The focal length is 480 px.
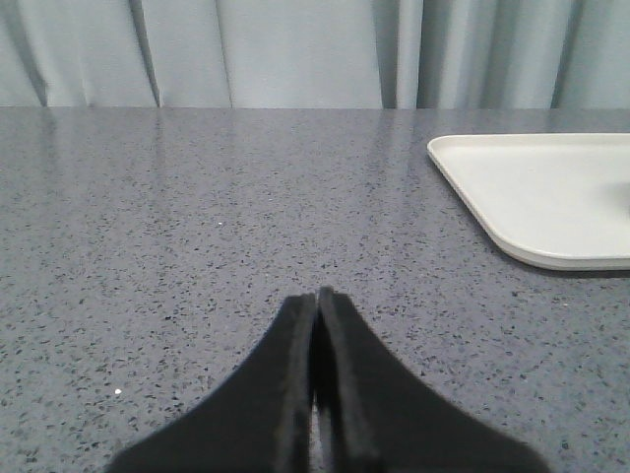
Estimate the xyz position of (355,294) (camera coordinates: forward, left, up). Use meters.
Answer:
(0.247, -0.020, -0.041)

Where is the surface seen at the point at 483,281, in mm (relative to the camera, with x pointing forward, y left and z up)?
(257, -89, -35)

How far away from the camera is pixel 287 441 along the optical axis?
63 millimetres

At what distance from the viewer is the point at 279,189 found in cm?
36.5

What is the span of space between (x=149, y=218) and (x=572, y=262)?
255 mm

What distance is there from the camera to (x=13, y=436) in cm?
17.0

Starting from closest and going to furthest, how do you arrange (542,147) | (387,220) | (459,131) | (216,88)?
(387,220)
(542,147)
(459,131)
(216,88)

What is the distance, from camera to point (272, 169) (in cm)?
40.1

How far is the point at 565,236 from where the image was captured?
29.9 centimetres

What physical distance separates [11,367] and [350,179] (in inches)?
10.07

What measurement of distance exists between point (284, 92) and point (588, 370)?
457 millimetres

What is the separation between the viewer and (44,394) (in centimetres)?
18.7

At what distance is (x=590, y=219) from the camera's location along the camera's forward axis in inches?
12.57

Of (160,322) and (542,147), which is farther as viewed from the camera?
(542,147)

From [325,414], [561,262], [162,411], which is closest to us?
[325,414]

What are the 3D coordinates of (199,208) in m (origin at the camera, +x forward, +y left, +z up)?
(0.335, 0.081, 0.004)

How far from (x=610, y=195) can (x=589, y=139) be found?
115mm

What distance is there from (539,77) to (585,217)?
32.0 centimetres

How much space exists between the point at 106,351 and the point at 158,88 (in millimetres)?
425

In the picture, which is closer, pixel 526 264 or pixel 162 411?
pixel 162 411

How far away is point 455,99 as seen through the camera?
58.5 centimetres

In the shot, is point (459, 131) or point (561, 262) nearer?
point (561, 262)

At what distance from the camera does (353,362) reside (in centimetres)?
8.4
